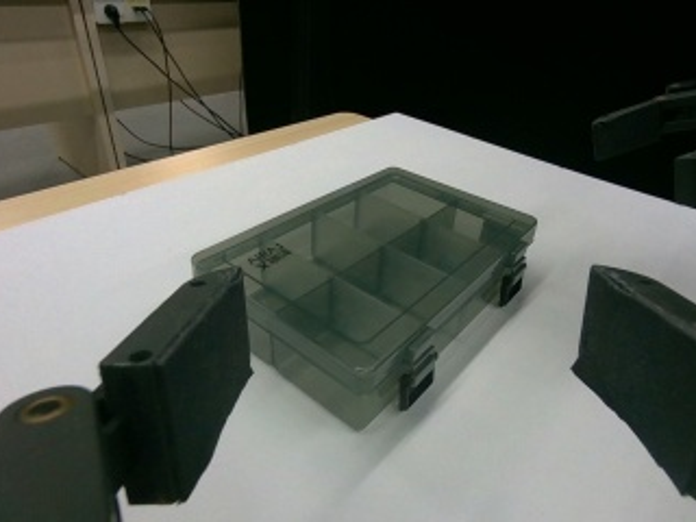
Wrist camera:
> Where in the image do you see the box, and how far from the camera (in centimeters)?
[370, 279], 30.6 centimetres
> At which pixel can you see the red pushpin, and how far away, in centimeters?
I don't see the red pushpin anywhere in the frame.
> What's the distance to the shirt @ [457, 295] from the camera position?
I don't see the shirt anywhere in the frame.
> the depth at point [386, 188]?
about 38.8 centimetres
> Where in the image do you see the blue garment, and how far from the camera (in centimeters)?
I can't tell, because I don't see any blue garment.
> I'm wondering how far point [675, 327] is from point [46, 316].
about 32.5 centimetres
